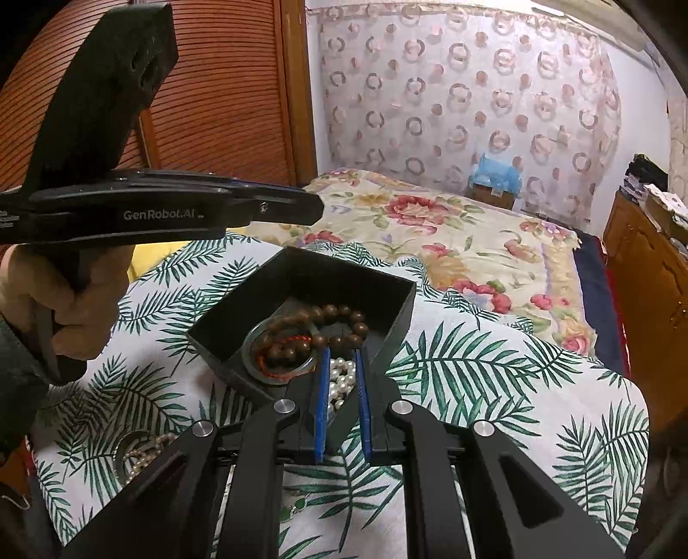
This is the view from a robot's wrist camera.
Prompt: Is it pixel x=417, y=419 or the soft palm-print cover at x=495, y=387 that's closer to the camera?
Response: pixel x=417, y=419

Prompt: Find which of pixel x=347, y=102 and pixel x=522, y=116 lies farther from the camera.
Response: pixel x=347, y=102

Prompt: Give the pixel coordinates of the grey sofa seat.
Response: I can't tell, because I don't see any grey sofa seat.

